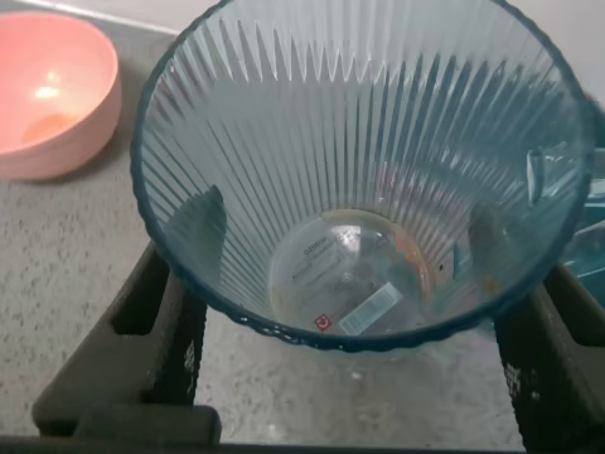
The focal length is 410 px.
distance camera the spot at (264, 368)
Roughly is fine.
28 cm.
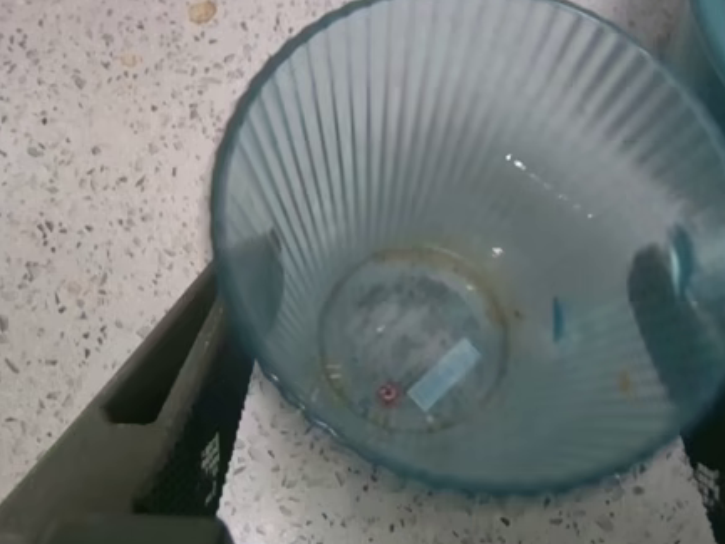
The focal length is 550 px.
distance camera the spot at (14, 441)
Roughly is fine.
17 cm.
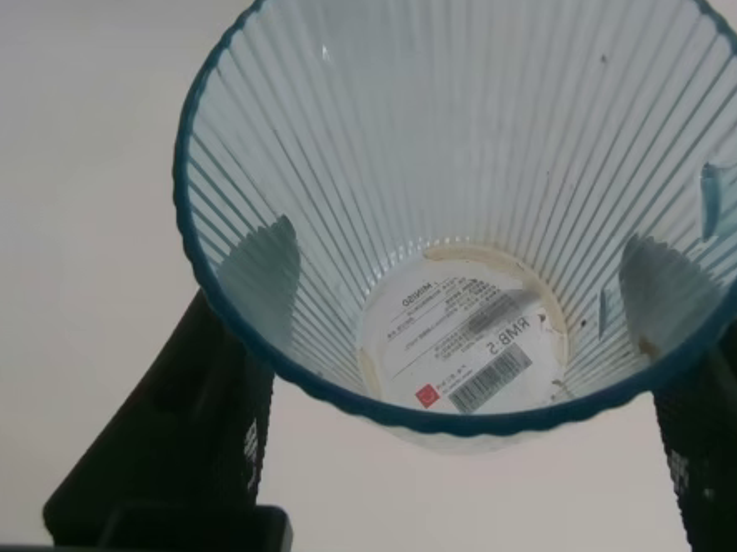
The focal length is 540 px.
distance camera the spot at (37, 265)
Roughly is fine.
40 cm.
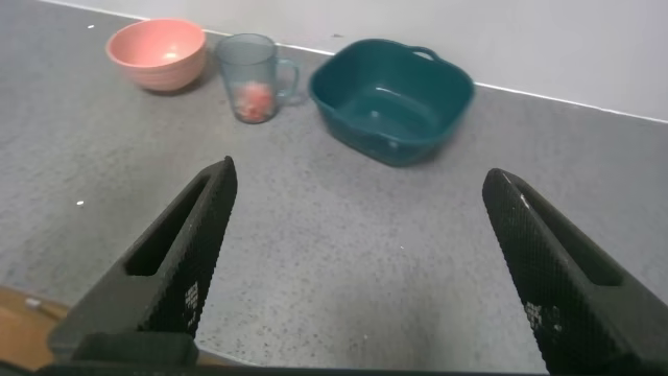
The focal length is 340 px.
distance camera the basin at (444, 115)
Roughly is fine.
53 cm.
